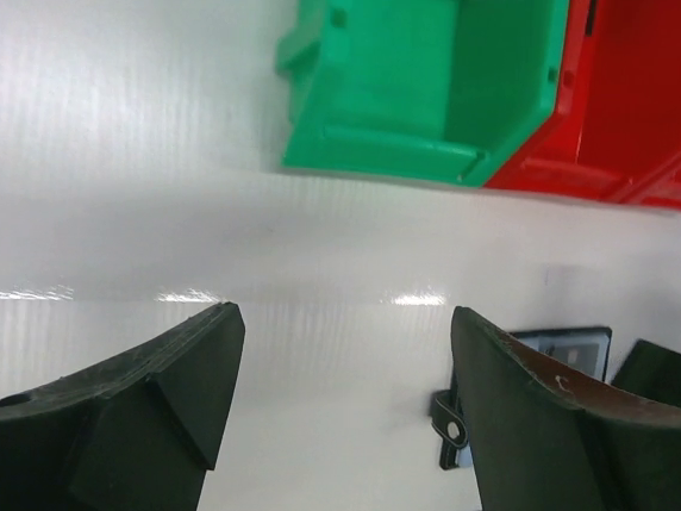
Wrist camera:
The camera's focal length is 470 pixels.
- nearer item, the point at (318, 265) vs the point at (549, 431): point at (549, 431)
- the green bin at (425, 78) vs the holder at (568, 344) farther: holder
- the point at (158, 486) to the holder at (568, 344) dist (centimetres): 34.7
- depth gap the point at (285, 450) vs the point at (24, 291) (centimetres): 6.6
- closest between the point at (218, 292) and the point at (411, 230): point at (218, 292)
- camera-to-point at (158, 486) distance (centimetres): 9.1
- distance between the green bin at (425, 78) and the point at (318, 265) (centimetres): 13.1
